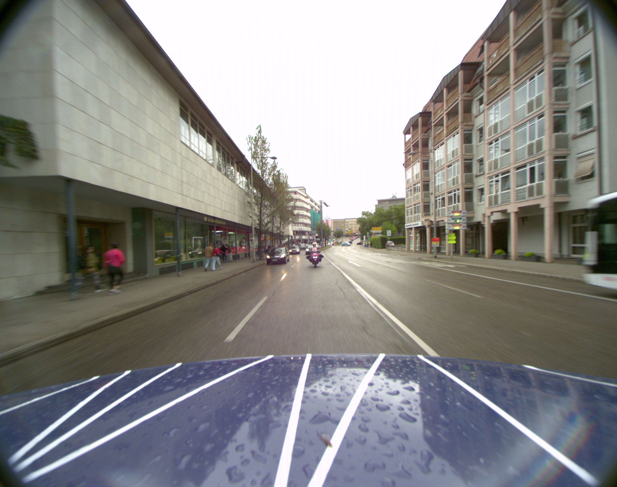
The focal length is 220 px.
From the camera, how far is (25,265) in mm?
6953

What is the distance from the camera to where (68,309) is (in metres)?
5.94

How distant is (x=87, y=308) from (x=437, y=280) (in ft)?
41.3

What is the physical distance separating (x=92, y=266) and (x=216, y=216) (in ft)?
28.9

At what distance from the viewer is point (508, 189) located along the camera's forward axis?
17426 mm

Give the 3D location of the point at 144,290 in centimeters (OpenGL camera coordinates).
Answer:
(-631, -172, -830)

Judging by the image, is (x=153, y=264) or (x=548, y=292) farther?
(x=153, y=264)

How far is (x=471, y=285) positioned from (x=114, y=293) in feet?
42.8

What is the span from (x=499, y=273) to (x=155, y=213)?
19234mm

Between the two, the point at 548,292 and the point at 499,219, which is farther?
the point at 499,219

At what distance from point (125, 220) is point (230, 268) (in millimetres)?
6876

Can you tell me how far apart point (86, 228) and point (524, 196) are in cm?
2530

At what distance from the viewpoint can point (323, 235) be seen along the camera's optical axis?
52258 mm

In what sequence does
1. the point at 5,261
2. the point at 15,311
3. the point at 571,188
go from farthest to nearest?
the point at 571,188 → the point at 5,261 → the point at 15,311

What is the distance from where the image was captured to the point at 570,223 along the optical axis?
49.8 feet

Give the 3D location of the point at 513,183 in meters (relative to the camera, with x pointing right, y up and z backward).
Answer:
(14.53, 4.46, -15.44)

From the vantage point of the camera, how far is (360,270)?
13.5m

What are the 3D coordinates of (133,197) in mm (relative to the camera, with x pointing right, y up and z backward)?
(-6757, 1874, -8304)

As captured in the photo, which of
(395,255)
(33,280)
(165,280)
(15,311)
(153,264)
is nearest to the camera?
(15,311)

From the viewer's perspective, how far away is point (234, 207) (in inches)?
751

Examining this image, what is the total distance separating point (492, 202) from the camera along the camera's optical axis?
56.8 ft

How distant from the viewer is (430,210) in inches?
1193

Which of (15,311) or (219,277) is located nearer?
(15,311)
